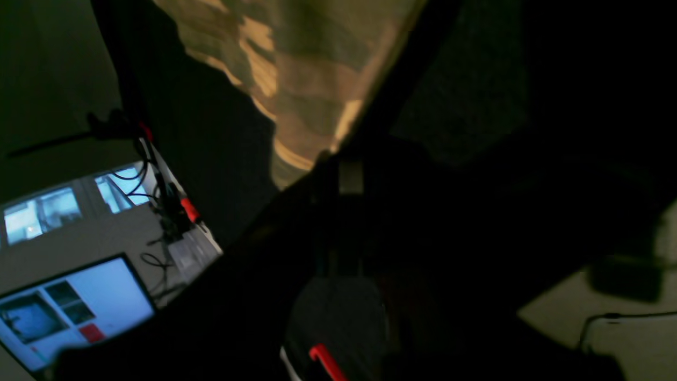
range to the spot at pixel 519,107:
3.0 inches.
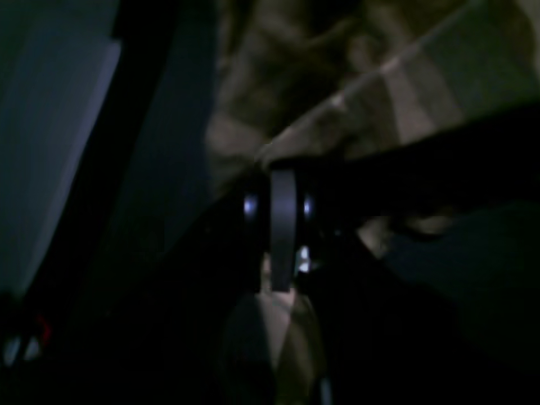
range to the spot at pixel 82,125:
21.8 inches.
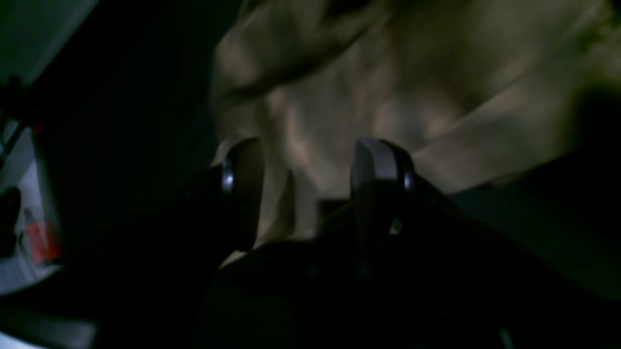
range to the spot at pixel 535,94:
6.0 inches.
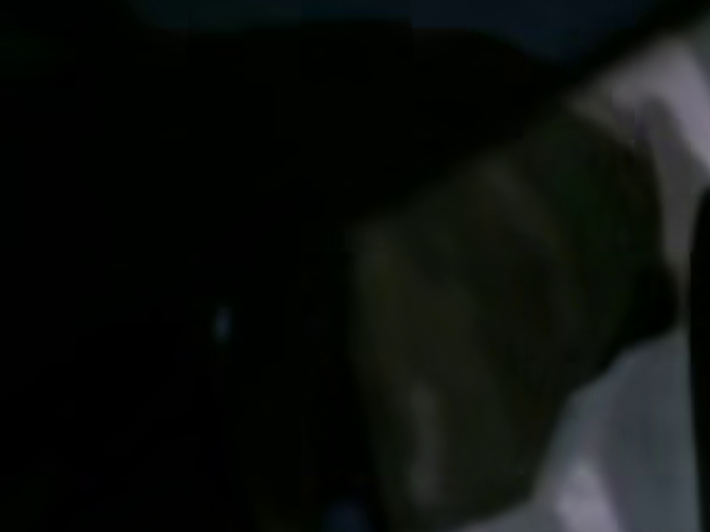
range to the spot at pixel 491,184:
5.4 inches.
